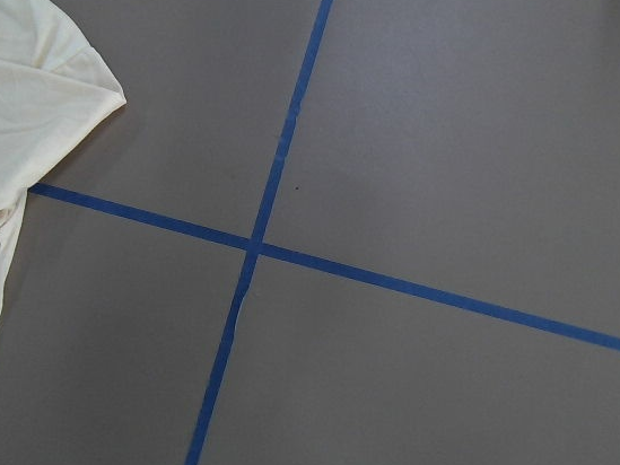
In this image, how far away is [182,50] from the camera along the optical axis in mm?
450

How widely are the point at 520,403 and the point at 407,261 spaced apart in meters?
0.142

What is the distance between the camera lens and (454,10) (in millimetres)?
473

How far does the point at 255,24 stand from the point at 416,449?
0.380 metres

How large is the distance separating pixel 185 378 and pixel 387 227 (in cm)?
20.2

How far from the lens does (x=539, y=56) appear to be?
0.472 meters

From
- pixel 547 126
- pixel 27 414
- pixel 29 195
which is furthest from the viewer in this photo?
pixel 547 126

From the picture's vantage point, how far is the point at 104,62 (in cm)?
44.5

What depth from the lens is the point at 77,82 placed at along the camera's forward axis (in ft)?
1.406

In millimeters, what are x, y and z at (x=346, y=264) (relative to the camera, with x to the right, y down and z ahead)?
(30, 26, 431)

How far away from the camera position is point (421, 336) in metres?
0.426

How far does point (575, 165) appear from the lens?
18.02 inches

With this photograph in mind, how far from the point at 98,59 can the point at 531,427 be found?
1.533 feet

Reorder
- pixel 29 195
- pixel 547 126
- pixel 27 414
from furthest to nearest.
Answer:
pixel 547 126
pixel 29 195
pixel 27 414

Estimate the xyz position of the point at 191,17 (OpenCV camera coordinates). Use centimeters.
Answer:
(-10.5, -19.1, 45.6)

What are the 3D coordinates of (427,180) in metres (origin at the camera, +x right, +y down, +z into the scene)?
(0.100, -0.045, 0.446)

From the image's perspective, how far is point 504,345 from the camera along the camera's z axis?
429 mm

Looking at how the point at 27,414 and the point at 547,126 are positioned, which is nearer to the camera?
the point at 27,414

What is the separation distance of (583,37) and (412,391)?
13.84 inches

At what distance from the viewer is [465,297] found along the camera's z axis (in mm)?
433

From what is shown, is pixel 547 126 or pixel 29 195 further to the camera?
pixel 547 126

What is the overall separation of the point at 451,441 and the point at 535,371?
0.291 ft
